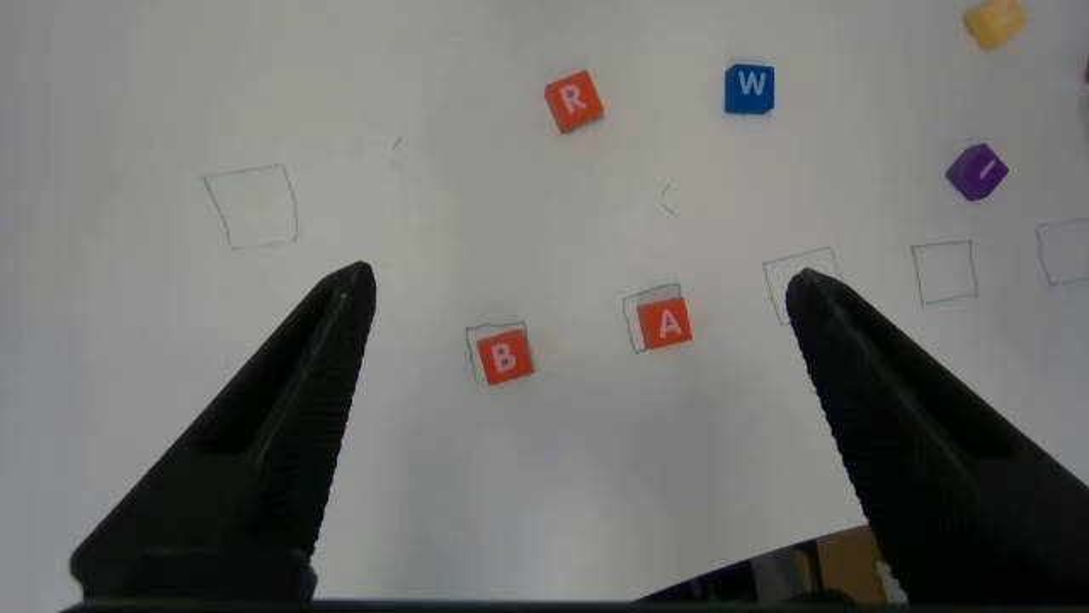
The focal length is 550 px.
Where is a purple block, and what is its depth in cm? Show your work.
Location: (977, 171)
Opposite edges: (960, 155), (993, 187)
Apparent size = √((993 − 960)² + (187 − 155)²) = 46 px
Actual size ≈ 3.4 cm
Depth = focal length × actual size / apparent size = 550 × 3.4 / 46 = 40.7 cm
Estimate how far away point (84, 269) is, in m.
0.336
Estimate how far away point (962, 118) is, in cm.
41.9
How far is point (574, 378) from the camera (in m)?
0.377
